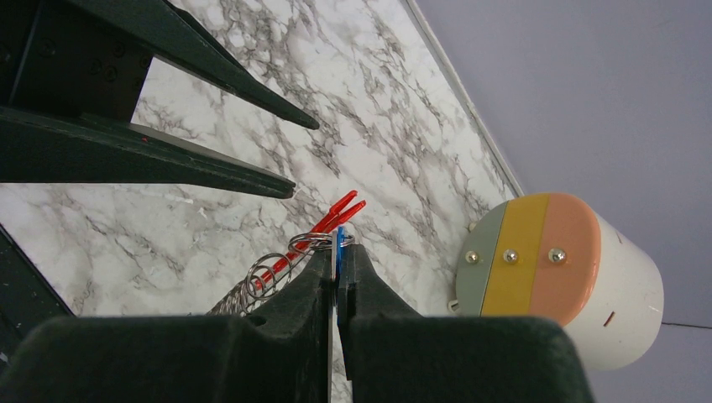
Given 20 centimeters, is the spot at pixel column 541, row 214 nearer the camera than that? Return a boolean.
false
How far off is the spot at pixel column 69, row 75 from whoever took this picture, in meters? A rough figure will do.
0.12 meters
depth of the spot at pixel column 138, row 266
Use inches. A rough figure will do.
17 inches
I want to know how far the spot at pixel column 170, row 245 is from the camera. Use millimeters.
459 millimeters
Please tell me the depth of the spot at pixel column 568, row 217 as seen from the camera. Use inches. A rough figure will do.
20 inches
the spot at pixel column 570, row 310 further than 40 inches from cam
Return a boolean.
false
